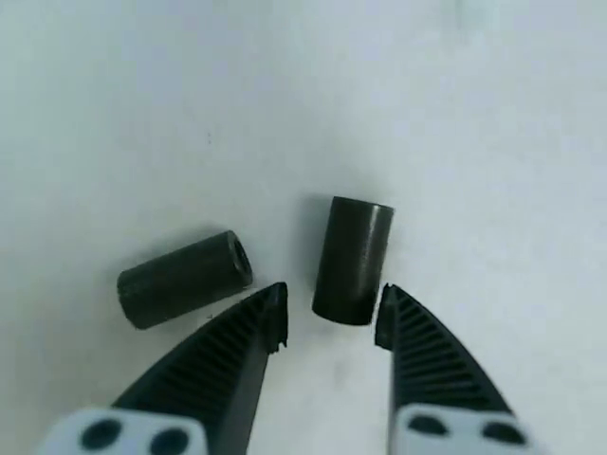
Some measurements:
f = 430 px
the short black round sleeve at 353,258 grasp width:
0.020 meters.
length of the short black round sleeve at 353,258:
0.039 meters.
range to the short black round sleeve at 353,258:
0.133 meters.
